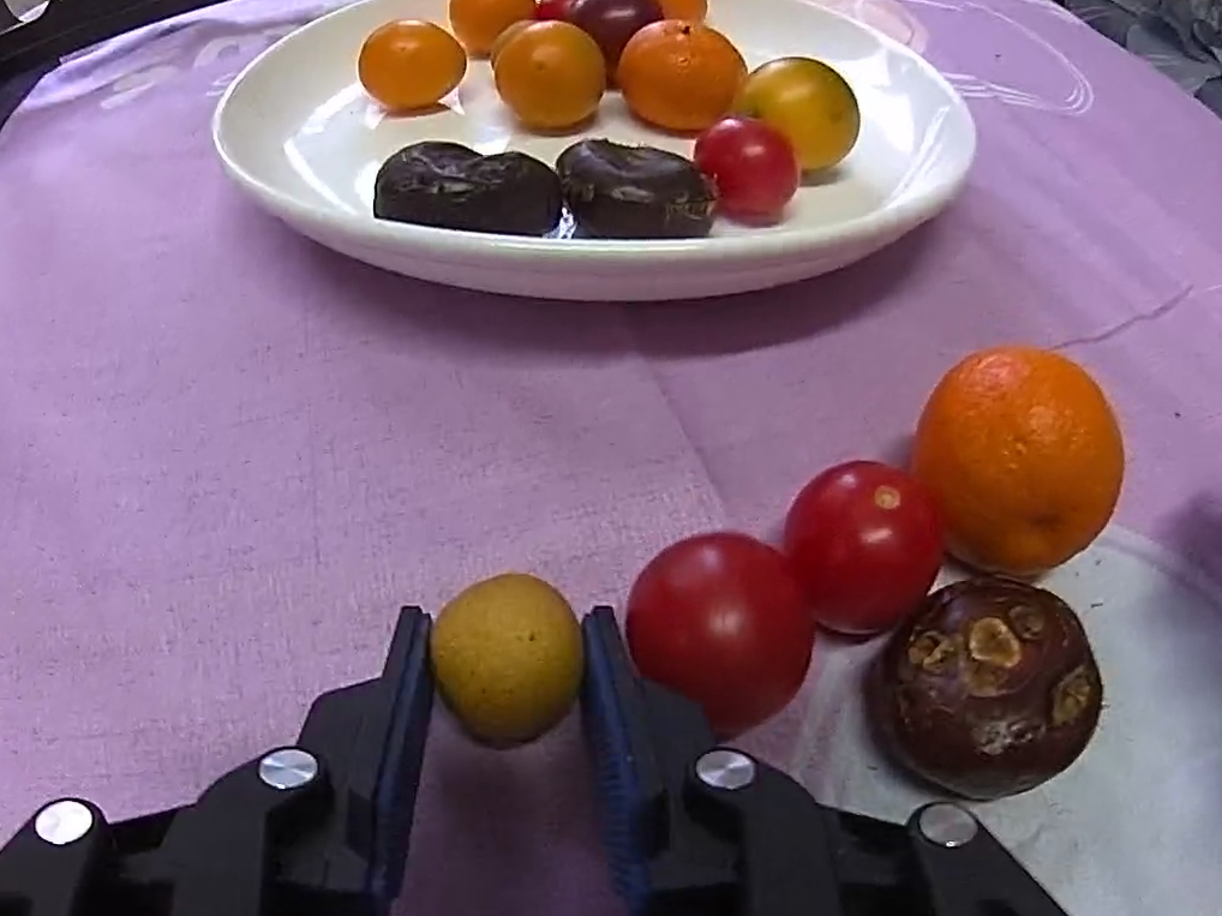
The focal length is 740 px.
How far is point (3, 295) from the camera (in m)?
0.210
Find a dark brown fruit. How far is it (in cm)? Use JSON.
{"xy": [983, 690], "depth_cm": 9.6}
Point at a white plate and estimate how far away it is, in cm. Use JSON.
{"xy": [297, 127], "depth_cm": 24.0}
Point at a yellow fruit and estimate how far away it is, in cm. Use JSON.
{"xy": [503, 647], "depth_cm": 10.6}
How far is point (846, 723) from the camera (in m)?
0.115
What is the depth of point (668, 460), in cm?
15.3
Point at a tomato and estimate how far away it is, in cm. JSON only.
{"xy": [717, 615], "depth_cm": 10.5}
